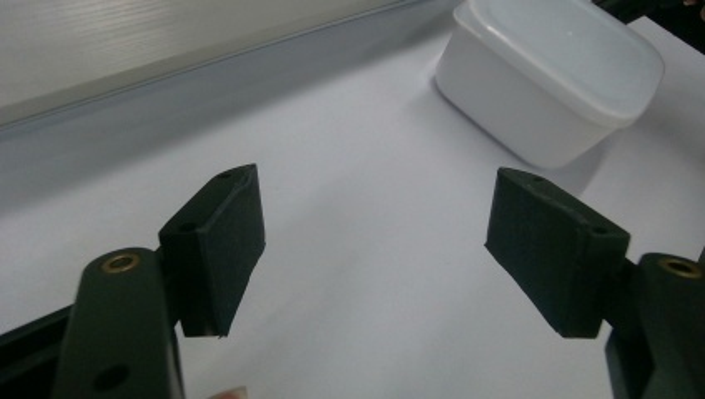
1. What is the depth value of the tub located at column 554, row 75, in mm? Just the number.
201
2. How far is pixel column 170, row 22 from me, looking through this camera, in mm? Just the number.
219
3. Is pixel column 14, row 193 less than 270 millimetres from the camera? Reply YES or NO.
YES
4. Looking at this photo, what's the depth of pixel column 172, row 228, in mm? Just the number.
76
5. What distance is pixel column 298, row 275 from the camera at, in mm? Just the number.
174
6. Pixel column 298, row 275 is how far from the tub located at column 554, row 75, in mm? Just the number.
177
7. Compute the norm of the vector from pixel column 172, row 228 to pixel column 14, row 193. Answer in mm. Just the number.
139
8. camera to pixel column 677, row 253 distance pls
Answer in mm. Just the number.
252
